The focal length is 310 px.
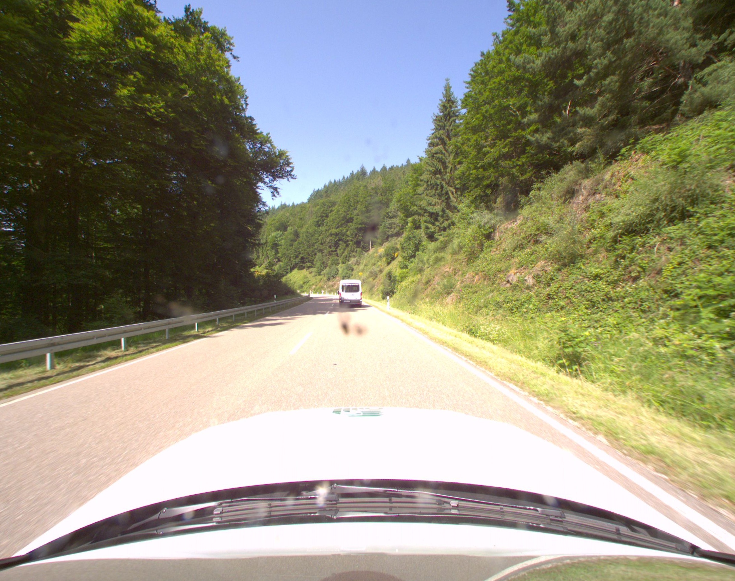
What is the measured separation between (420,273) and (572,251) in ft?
67.0

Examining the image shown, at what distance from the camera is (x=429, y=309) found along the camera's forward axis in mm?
20070

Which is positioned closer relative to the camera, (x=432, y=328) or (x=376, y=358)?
(x=376, y=358)

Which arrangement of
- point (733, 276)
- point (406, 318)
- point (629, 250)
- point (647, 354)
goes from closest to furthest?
1. point (647, 354)
2. point (733, 276)
3. point (629, 250)
4. point (406, 318)

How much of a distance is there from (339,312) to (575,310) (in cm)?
1501

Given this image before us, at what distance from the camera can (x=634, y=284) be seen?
9.11 meters

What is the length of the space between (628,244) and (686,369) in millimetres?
6792

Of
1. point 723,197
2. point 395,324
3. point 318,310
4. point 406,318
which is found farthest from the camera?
point 318,310

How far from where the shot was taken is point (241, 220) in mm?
20796

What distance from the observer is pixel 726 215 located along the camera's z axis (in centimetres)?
804

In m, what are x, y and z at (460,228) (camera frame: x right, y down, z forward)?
(10.30, -6.79, 35.08)

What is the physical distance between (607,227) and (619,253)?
6.53ft

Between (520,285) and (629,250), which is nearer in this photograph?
(629,250)

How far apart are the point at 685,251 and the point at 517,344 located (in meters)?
4.49

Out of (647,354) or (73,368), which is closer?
(647,354)

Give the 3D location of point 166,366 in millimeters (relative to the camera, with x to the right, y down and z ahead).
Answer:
(-4308, 1612, 6505)

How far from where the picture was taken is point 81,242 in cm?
2034

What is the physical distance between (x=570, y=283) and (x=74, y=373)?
14.5m

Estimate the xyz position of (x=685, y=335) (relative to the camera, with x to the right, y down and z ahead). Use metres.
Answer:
(5.63, 0.80, 5.81)

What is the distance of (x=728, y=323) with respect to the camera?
17.2ft

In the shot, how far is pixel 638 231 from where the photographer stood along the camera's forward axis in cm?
1017

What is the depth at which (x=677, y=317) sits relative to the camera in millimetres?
6673

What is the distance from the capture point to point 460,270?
989 inches
